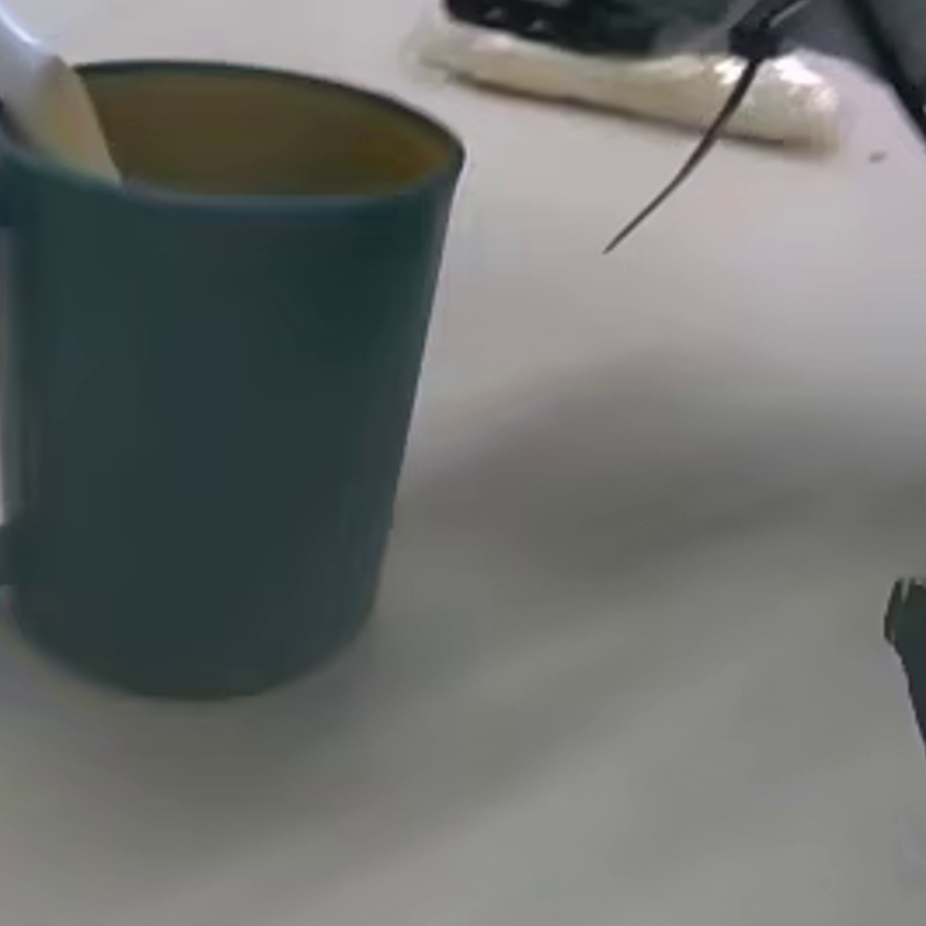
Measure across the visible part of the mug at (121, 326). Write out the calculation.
Real size ≈ 10.9 cm
Opposite edges: (56, 656), (173, 65)
Size in pixels = √((173 − 56)² + (656 − 65)²) = 602 px
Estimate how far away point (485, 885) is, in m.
0.23
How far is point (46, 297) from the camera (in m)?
0.22
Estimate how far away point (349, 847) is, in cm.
23.2
